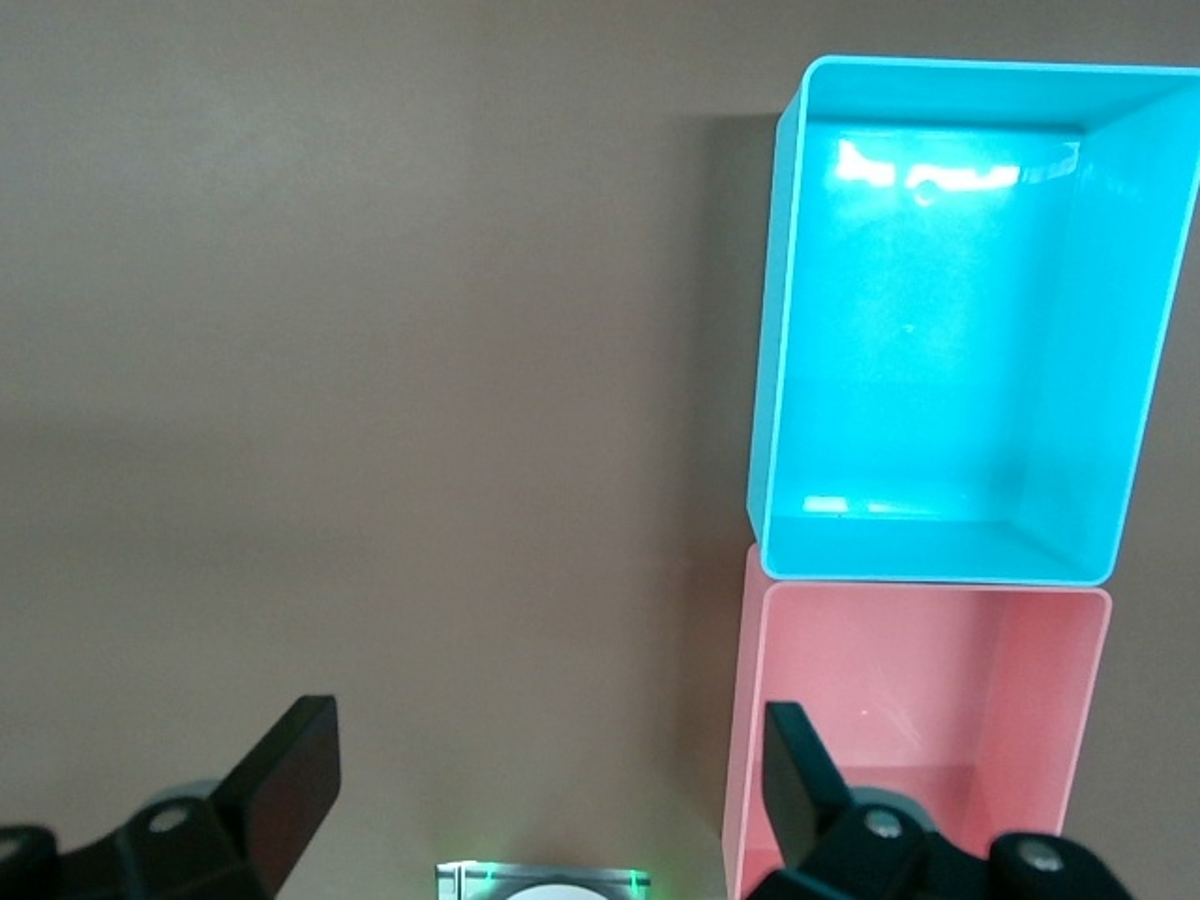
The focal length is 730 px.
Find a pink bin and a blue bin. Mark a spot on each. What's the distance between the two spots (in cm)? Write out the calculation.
Pink bin: at (944, 694), depth ≈ 61.6 cm
Blue bin: at (981, 220), depth ≈ 52.2 cm
Gap across the image ≈ 37.6 cm
Depth gap = 61.6 − 52.2 = 9.4 cm
Total distance = √(gap across the image² + depth gap²) = √(37.6² + 9.4²) = 38.8 cm
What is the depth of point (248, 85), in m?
0.50
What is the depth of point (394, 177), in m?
0.51
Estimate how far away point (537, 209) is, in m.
0.52
